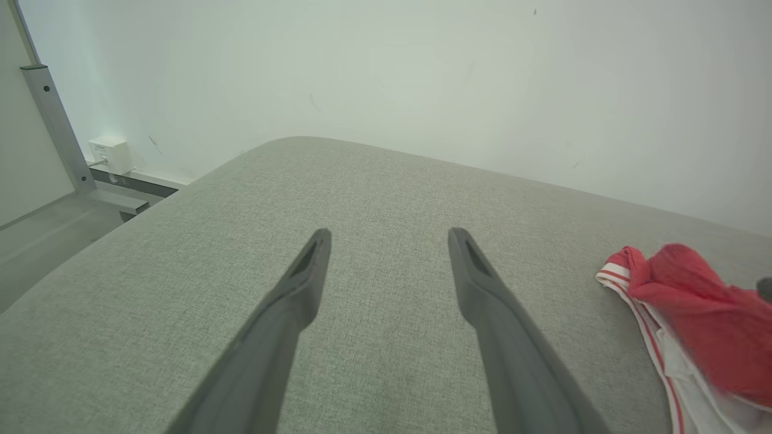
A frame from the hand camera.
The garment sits 8 inches from the camera.
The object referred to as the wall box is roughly 4 inches long.
